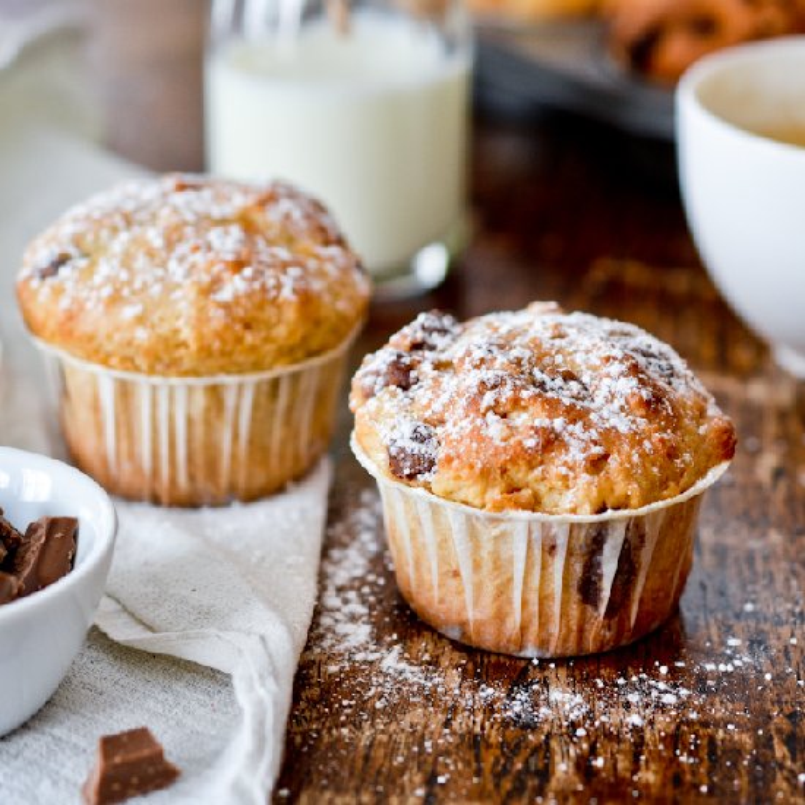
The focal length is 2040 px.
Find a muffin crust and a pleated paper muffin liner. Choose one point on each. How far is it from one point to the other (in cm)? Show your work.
Muffin crust: pixel (537, 412), depth ~ 38.0 cm
Pleated paper muffin liner: pixel (539, 570), depth ~ 38.2 cm
Difference across the image ~ 3.0 cm
Depth difference = 38.2 - 38.0 = 0.2 cm
Distance = sqrt(difference across the image**2 + depth difference**2) = sqrt(3.0**2 + 0.2**2) = 3.0 cm
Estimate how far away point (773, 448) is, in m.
0.474
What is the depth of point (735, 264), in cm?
48.5
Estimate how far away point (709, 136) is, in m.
0.475
